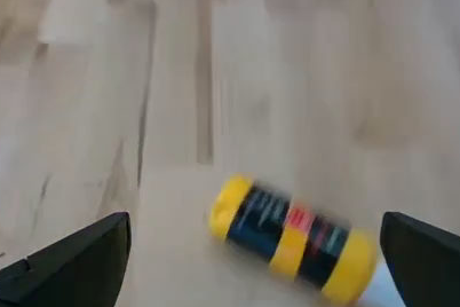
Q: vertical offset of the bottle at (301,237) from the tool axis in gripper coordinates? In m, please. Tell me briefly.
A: It's 0.037 m down in the gripper's frame.
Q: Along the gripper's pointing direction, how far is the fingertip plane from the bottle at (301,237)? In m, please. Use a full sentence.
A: To be level with the bottle at (301,237), the gripper must still advance 0.053 m.
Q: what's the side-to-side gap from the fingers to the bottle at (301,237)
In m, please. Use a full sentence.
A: The lateral shift required before the jaws line up with the bottle at (301,237) is 0.026 m to the right.
